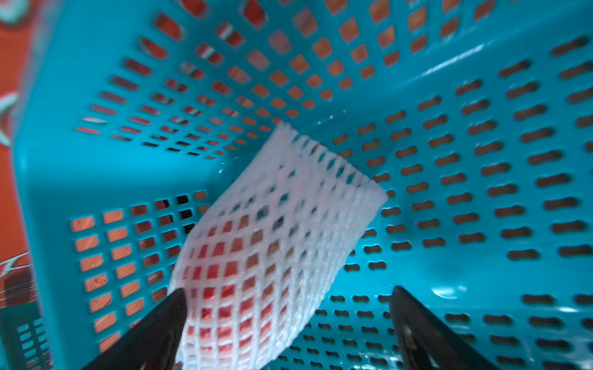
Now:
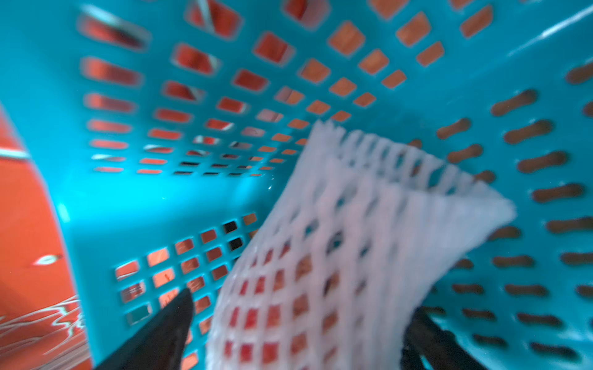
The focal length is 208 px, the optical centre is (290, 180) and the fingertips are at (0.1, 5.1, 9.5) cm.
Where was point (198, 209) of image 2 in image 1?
[155, 180]
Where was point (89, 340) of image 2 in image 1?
[38, 281]
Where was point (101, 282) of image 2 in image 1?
[56, 232]
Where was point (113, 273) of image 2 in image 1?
[69, 225]
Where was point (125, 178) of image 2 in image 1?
[100, 141]
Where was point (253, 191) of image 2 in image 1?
[205, 172]
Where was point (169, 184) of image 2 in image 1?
[136, 154]
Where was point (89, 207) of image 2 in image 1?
[54, 161]
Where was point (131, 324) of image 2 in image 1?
[83, 270]
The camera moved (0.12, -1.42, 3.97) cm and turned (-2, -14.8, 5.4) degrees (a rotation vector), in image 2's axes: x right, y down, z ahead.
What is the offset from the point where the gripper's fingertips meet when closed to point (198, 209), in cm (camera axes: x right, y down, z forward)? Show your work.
Same point in image 1: (155, 180)
Lens distortion: small, but non-square pixels can throw off triangulation
Depth by eye: about 12.3 cm
Right of the camera = (x - centre x) * depth / focal length = (198 - 290) * 12.3 / 208 = -5.4 cm
Down from the camera = (y - centre y) * depth / focal length = (209 - 180) * 12.3 / 208 = 1.7 cm
From the fingertips = (right, down, depth) - fingertips = (-5.4, 1.7, 12.3) - (0.1, 5.1, 9.5) = (-5.5, -3.4, 2.8) cm
Would closing now pinch that exact spot? no
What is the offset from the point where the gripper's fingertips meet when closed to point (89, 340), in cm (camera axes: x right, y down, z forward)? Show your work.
Same point in image 1: (38, 281)
Lens distortion: small
Without the rotation = (38, 281) rotated by (2, 14.8, -5.4) degrees = (150, 268)
Parallax in y = 268 - 340 = -72 px
Pixels from centre = 268 - 180 = 88 px
Depth = (focal length * move down - pixels from centre * move ahead) / parallax = (208 * (-1.42) - 88 * 3.97) / (-72) = (-295.36 - 349.36) / (-72) = -644.72 / (-72) = 9.0 cm
Right of the camera: about -8.7 cm
Down from the camera: about 6.5 cm
From the fingertips = (right, down, depth) - fingertips = (-8.7, 6.5, 9.0) - (0.1, 5.1, 9.5) = (-8.8, 1.4, -0.5) cm
Would closing now pinch that exact spot? no
